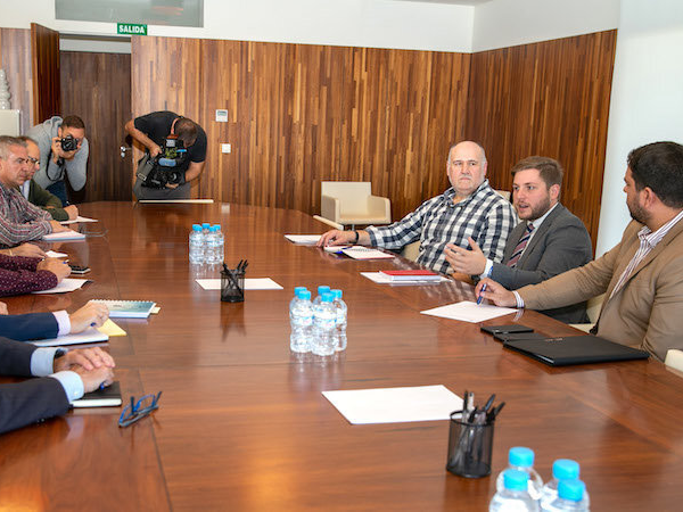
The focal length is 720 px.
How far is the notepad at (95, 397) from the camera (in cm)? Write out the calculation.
Opposite edges: (71, 403), (121, 395)
Actual size ≈ 11.7 cm
Size in the image = √((121 - 71)² + (403 - 395)²) = 51 px
Distance from the camera = focal length × actual size / size in the image = 720 × 11.7 / 51 = 165.2 cm
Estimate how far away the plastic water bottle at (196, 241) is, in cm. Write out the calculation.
Opposite edges: (197, 223), (197, 264)
Actual size ≈ 19.5 cm
Size in the image = 264 - 223 = 41 px
Distance from the camera = focal length × actual size / size in the image = 720 × 19.5 / 41 = 342.4 cm
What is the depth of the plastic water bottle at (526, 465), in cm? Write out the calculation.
Opposite edges: (532, 449), (532, 498)
Actual size ≈ 7.3 cm
Size in the image = 498 - 449 = 49 px
Distance from the camera = focal length × actual size / size in the image = 720 × 7.3 / 49 = 107.3 cm
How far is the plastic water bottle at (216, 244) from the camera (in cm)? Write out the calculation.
Opposite edges: (215, 224), (215, 264)
Actual size ≈ 19.7 cm
Size in the image = 264 - 224 = 40 px
Distance from the camera = focal length × actual size / size in the image = 720 × 19.7 / 40 = 354.6 cm
